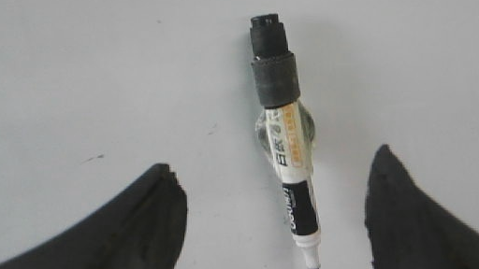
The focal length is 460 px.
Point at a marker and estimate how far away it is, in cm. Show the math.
Position in the image: (285, 129)
Endpoints: (253, 18), (318, 243)
Size in pixels = sqrt((318 - 253)^2 + (243 - 18)^2) = 234 px
Actual size ≈ 11.6 cm
Distance = focal length * actual size / size in pixels = 460 * 11.6 / 234 = 22.8 cm
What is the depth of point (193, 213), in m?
0.25
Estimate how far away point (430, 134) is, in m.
0.25
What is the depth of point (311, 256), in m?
0.23
